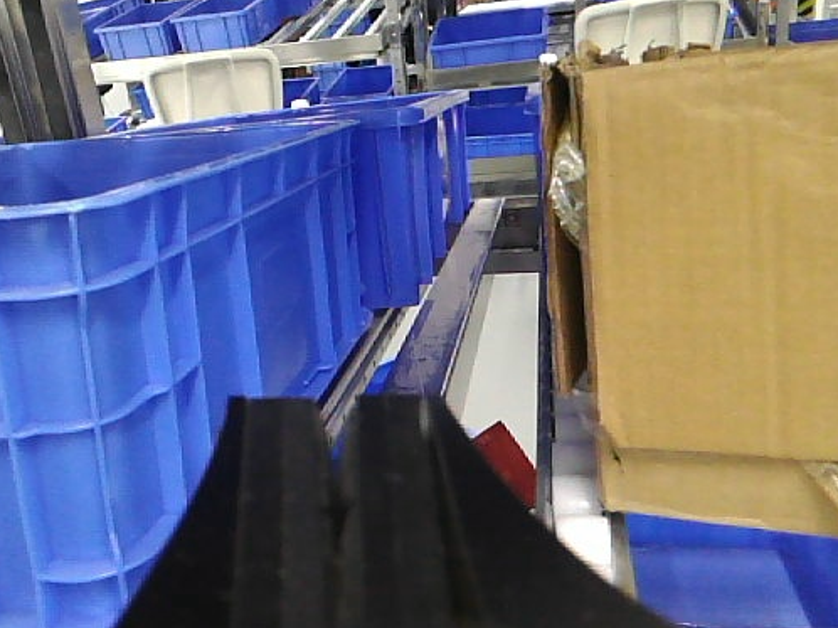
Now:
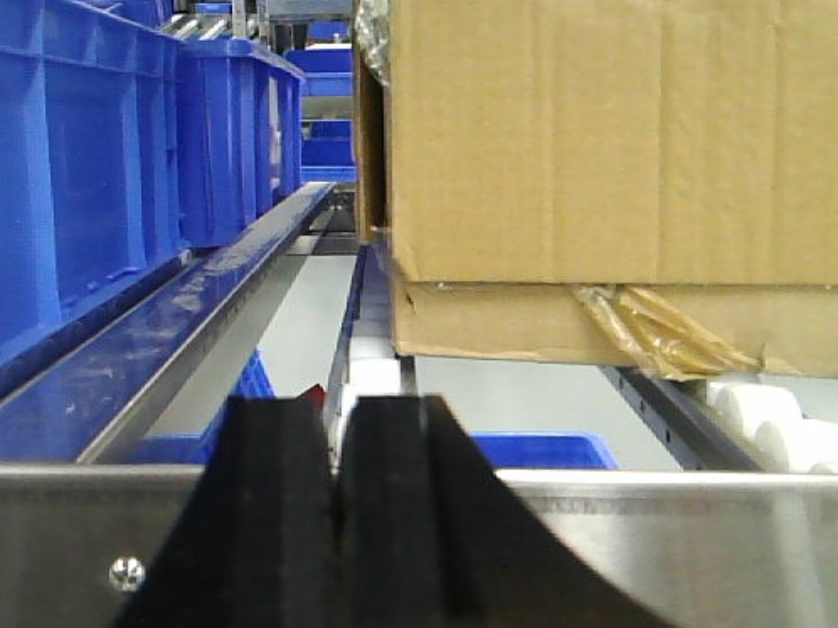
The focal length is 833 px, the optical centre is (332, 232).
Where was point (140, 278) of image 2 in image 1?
[333, 375]
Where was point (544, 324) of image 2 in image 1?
[767, 492]
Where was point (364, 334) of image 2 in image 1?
[565, 471]
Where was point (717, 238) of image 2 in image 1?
out of view
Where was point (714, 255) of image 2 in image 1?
out of view
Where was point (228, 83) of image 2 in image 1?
[400, 150]
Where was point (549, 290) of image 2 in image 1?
[774, 462]
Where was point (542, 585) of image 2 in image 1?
on the gripper
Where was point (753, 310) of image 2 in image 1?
out of view
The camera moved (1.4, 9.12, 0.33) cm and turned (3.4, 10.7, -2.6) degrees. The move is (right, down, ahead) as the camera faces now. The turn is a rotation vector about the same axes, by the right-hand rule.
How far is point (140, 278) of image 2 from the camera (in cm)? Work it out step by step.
Same point in image 1: (333, 375)
Lens distortion: small
With the camera's turn undone = (333, 375) rotated by (-3.4, -10.7, 2.6) degrees = (167, 426)
Shift in y = 426 − 278 = 148 px
Pixels from centre = 426 − 232 = 194 px
Depth = (focal length × move down − pixels from centre × move ahead) ÷ shift = (833 × 9.12 − 194 × 0.33) ÷ 148 = (7596.96 − 64.02) ÷ 148 = 7532.94 ÷ 148 = 50.9 cm
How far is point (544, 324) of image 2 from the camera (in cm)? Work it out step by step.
Same point in image 1: (767, 492)
Lens distortion: small
With the camera's turn undone = (767, 492) rotated by (-3.4, -10.7, 2.6) degrees = (579, 541)
Shift in y = 541 − 324 = 217 px
Pixels from centre = 541 − 232 = 309 px
Depth = (focal length × move down − pixels from centre × move ahead) ÷ shift = (833 × 9.12 − 309 × 0.33) ÷ 217 = (7596.96 − 101.97) ÷ 217 = 7494.99 ÷ 217 = 34.5 cm
